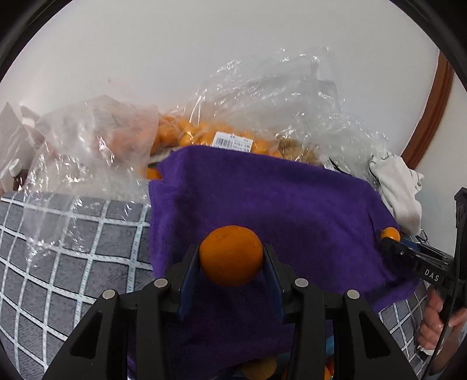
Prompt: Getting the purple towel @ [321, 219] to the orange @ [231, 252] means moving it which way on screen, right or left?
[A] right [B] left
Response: B

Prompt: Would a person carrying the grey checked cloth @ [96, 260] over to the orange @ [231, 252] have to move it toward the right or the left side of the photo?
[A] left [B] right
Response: B

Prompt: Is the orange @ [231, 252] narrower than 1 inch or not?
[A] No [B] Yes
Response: A

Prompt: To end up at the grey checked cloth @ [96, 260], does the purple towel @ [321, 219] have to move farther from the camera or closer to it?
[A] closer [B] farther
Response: A

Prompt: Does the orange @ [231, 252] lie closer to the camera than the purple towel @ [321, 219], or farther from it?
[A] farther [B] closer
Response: B

